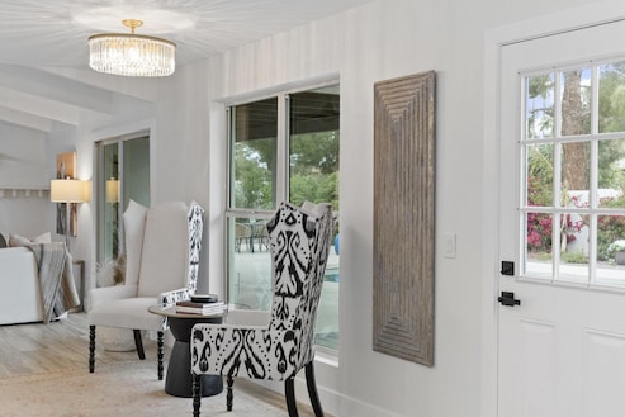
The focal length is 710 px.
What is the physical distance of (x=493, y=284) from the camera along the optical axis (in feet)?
11.0

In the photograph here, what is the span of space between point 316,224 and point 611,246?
4.88 feet

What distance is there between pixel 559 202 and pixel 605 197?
0.70 feet

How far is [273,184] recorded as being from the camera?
17.1 feet

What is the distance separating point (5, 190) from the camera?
34.1 feet

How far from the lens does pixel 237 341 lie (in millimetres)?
3801

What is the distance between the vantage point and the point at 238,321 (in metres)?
4.40

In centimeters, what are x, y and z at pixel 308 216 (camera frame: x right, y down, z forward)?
(-2, 4, 381)

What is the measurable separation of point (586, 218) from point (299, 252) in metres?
1.45

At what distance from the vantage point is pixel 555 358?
10.1 ft

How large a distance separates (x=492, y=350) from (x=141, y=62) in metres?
2.66

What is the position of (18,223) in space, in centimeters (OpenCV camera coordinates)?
(-439, 23, 1051)

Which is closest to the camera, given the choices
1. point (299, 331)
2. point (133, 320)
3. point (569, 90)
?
point (569, 90)

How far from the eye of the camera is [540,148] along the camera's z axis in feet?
10.4

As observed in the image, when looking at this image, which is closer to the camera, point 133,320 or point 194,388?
point 194,388

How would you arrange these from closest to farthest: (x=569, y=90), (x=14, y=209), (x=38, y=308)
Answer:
(x=569, y=90) → (x=38, y=308) → (x=14, y=209)

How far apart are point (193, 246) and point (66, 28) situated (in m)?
1.87

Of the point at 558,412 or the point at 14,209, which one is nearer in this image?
the point at 558,412

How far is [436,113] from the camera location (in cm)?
367

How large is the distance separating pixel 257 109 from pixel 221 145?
0.54 metres

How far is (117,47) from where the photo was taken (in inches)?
169

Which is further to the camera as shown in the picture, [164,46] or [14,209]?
[14,209]

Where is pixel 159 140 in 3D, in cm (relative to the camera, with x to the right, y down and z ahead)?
(-143, -64, 658)
